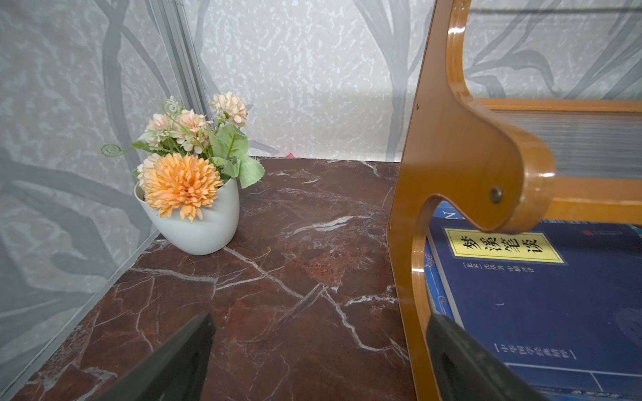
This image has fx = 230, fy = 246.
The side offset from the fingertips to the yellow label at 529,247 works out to 192 millimetres right.
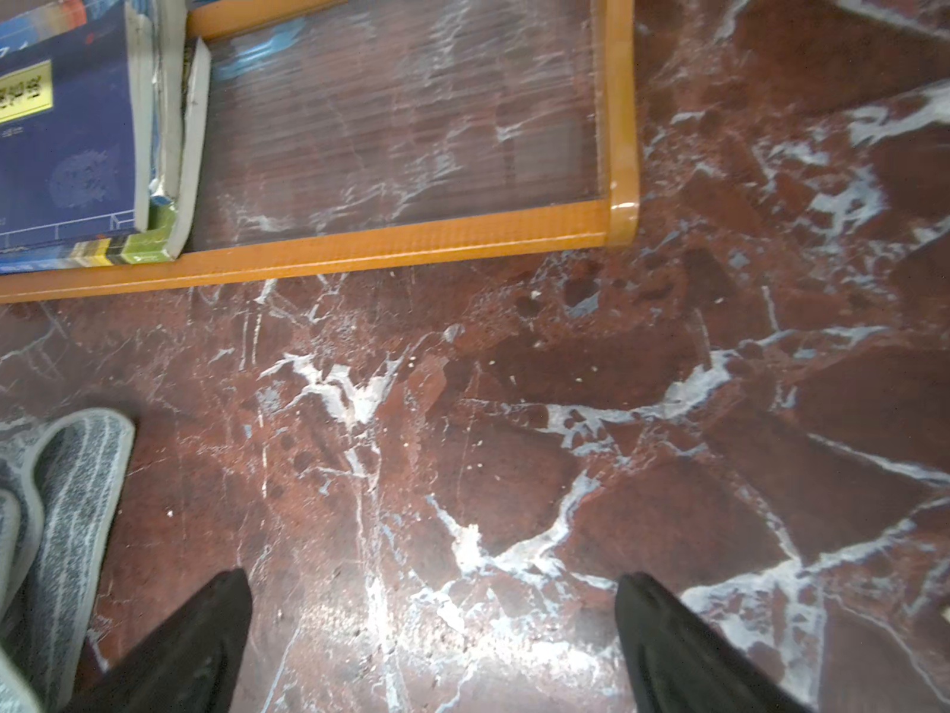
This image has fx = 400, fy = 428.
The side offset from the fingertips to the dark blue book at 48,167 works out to 263 millimetres left.
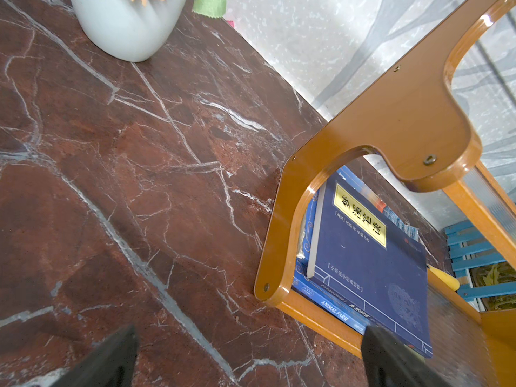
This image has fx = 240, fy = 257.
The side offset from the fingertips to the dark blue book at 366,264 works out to 124 millimetres right.
